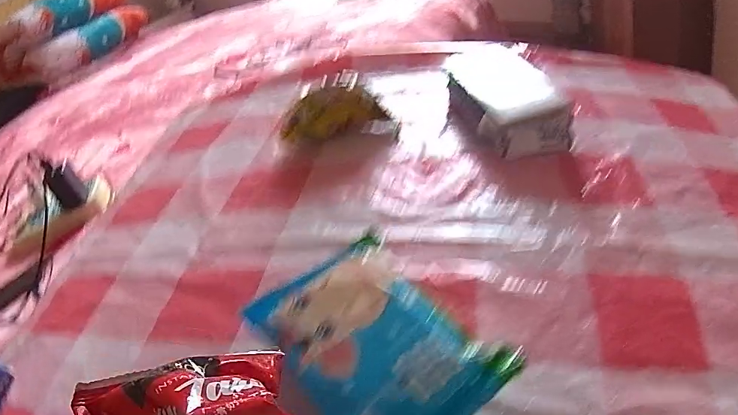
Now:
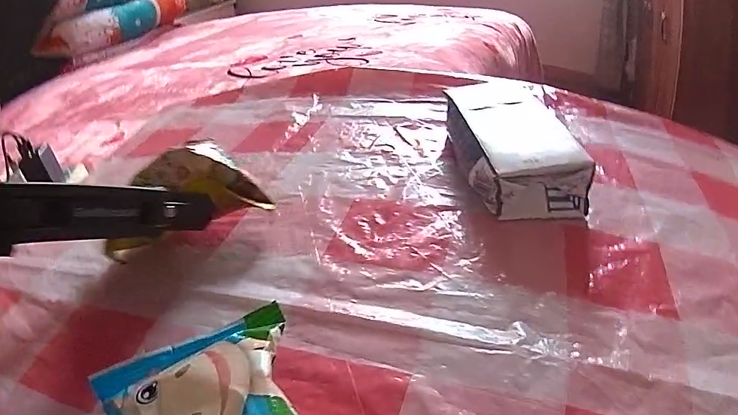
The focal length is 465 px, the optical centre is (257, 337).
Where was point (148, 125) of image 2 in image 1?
[173, 127]
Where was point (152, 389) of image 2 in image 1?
[304, 301]
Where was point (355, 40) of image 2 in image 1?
[326, 26]
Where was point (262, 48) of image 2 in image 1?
[239, 47]
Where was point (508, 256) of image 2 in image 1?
[519, 184]
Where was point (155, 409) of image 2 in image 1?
[311, 313]
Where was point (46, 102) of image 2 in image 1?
[34, 129]
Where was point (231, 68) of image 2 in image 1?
[216, 69]
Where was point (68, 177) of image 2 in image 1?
[91, 190]
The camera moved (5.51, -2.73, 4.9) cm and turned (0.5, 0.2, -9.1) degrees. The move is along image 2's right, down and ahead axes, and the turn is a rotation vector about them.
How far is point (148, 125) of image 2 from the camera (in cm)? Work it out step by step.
Match in image 1: (173, 127)
Lens distortion: too large to triangulate
Estimated depth ≈ 43.2 cm
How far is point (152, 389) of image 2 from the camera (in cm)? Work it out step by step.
Match in image 1: (304, 301)
Lens distortion: small
Without the rotation = (304, 301) rotated by (-0.5, -0.2, 9.1) degrees = (307, 313)
Shift in x = 307 − 152 = 155 px
Pixels from centre = 307 − 257 = 50 px
Depth = (focal length × move right − pixels from centre × move ahead) ÷ shift = (465 × 5.51 − 50 × 4.9) ÷ 155 = (2562.15 − 245) ÷ 155 = 2317.15 ÷ 155 = 14.9 cm
